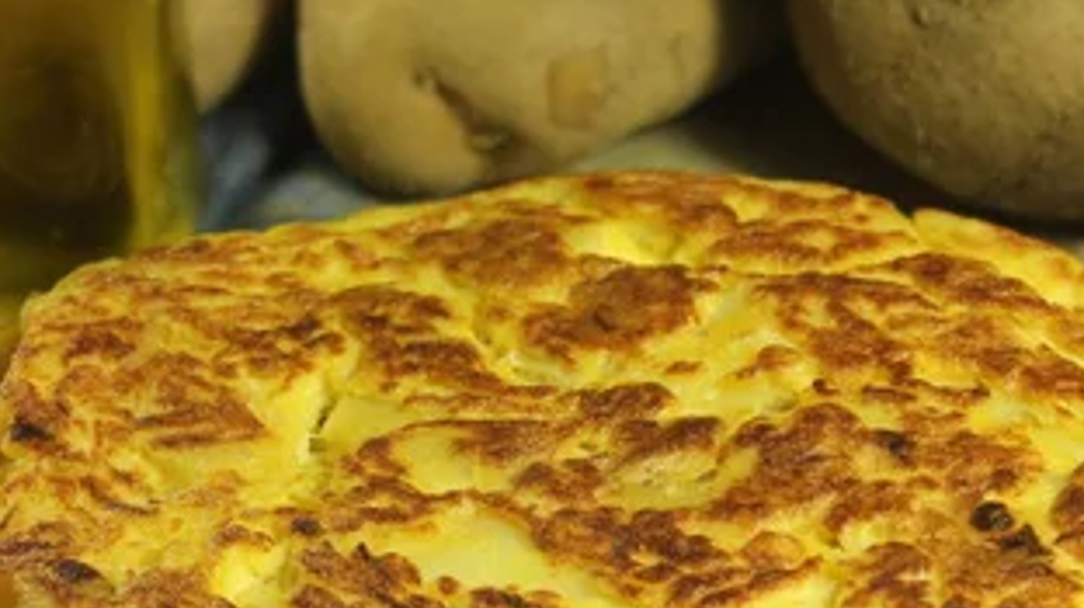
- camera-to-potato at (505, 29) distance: 80.0 centimeters
